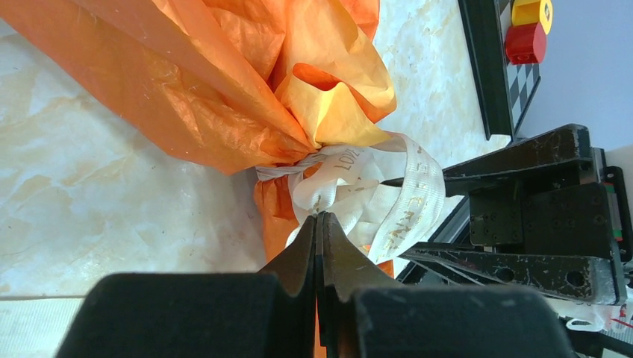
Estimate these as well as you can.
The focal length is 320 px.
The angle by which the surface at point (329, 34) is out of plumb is 36°.
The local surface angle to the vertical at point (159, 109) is 23°.
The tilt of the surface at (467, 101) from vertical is 90°.
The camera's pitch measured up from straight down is 45°.
